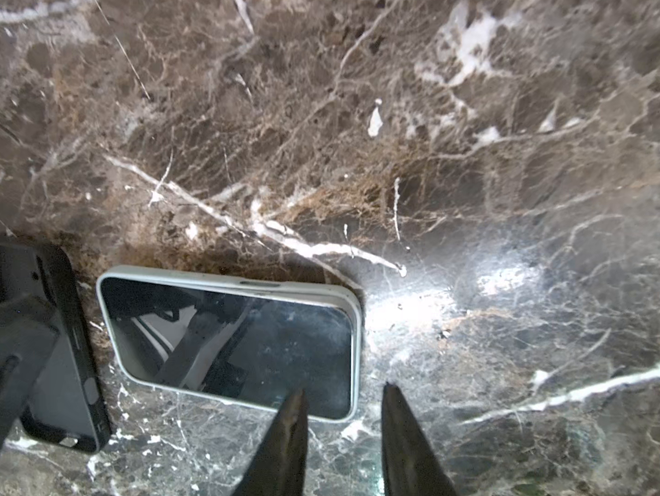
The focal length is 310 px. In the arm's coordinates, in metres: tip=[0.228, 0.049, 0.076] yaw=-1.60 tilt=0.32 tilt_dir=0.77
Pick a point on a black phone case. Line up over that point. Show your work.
Black phone case: at (17, 266)
Spot straight below the gripper: (371, 298)
Gap right in the picture ≈ -0.230 m
Gap up in the picture ≈ -0.001 m
Picture right, in the arm's axes = (cos(yaw), sin(yaw)) = (cos(-1.60), sin(-1.60)) = (-0.029, -1.000)
Picture up, in the arm's axes = (-sin(yaw), cos(yaw)) = (1.000, -0.029)
Move = gap right × picture right + gap up × picture up = -0.230 × (-0.029, -1.000) + (-0.001) × (1.000, -0.029) = (0.006, 0.230) m
New position = tip + move = (0.228, 0.049) + (0.006, 0.230) = (0.234, 0.279) m
Length of the move = √(0.006² + 0.230²) = 0.230 m
Lined up before moving (within 0.02 m)? 0.230 ≥ 0.02, so no
